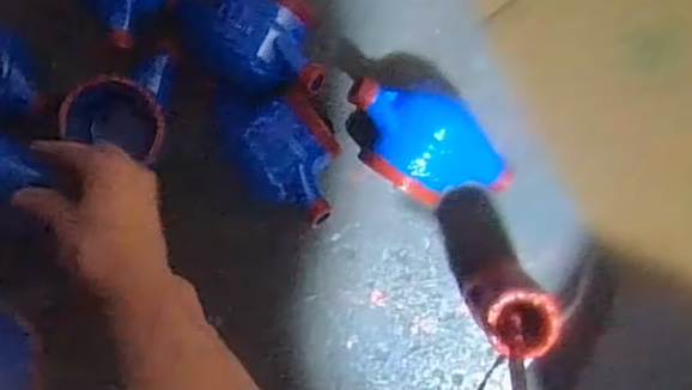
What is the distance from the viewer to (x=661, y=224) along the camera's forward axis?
52.1cm

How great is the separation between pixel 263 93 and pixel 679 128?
0.317 metres

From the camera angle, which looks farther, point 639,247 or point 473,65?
point 473,65

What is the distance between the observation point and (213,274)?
0.637m

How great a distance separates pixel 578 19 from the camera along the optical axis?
577mm

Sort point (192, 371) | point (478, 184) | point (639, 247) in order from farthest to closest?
1. point (478, 184)
2. point (639, 247)
3. point (192, 371)

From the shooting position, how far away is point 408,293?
2.071 ft

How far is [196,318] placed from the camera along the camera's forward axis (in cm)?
41.1

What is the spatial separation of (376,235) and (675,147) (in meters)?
0.255

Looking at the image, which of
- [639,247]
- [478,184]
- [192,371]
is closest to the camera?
[192,371]

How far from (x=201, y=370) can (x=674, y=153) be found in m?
0.368

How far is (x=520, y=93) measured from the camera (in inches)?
23.79

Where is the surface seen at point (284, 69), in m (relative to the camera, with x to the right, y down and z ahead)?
(-0.048, -0.098, 0.544)

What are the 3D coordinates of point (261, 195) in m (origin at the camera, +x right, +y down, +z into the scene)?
(-0.069, 0.000, 0.567)

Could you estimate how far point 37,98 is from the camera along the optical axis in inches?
21.92

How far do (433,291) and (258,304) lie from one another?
0.528 ft

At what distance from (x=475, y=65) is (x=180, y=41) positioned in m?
0.259

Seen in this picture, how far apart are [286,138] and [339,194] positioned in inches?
3.53

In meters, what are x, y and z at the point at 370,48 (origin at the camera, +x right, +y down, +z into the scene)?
(0.022, -0.130, 0.614)

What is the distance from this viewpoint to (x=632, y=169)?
21.60 inches

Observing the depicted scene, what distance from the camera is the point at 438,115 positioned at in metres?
0.566

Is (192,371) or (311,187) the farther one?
(311,187)
